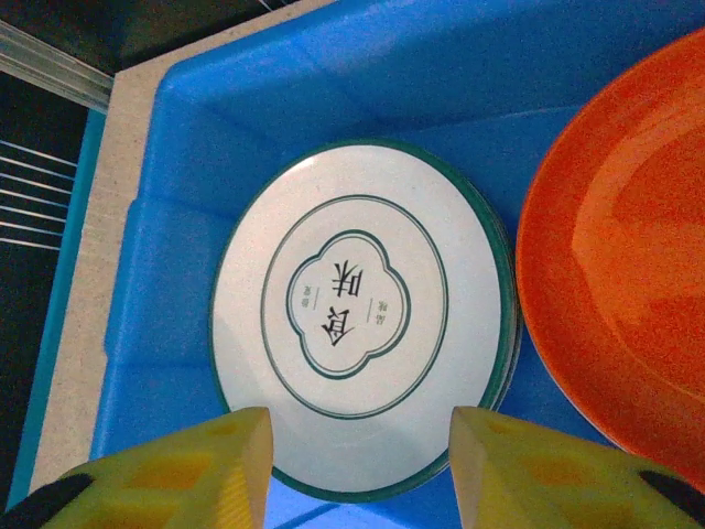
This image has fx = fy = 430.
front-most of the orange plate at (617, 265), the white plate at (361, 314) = orange plate
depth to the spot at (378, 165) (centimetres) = 21.6
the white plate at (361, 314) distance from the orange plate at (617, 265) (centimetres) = 11.3
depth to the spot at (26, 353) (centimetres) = 52.1
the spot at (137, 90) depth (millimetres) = 471
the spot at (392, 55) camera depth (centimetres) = 18.2
